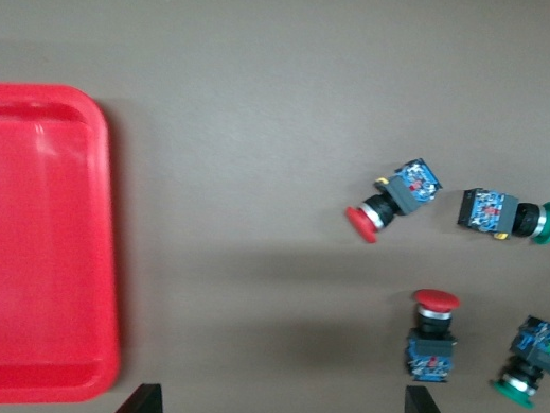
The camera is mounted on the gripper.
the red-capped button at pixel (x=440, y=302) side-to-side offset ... right by 12 centimeters
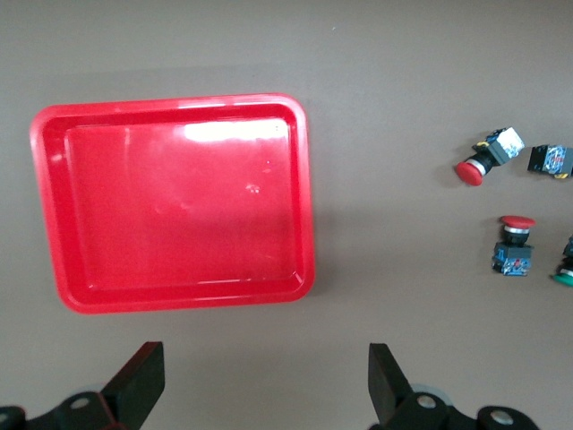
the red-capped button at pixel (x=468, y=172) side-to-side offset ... right by 24 centimeters
